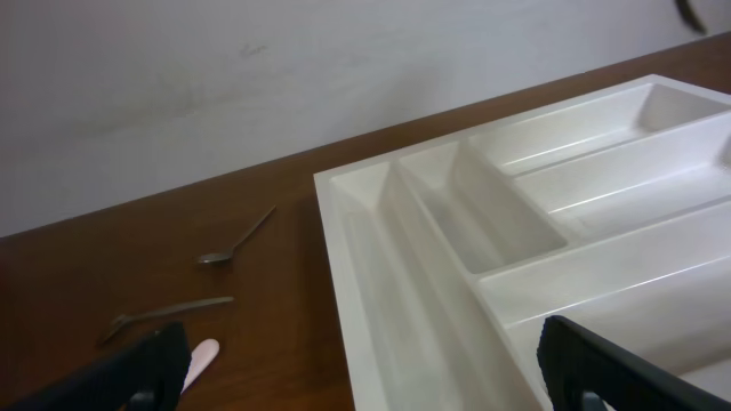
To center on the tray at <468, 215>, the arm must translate right.
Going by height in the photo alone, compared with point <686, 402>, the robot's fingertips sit higher.
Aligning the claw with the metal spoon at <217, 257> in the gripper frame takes 171 mm to the left and 165 mm down.
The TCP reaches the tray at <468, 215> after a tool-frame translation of 107 mm to the right, 109 mm down and 278 mm forward.
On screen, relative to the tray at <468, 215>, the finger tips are lower.
